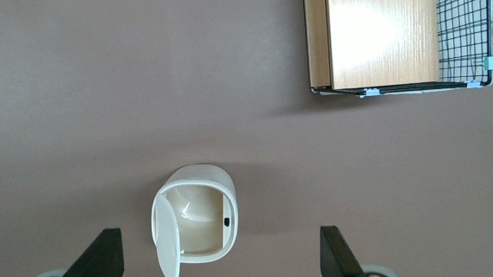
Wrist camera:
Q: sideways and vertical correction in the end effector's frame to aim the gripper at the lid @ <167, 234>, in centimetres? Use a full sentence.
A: The in-plane displacement from the gripper axis to the lid @ <167, 234> amounts to 11.0 cm left and 18.0 cm down.
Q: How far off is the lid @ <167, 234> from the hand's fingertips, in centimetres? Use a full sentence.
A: Distance from the claw tips to the lid @ <167, 234> is estimated at 39.2 cm.
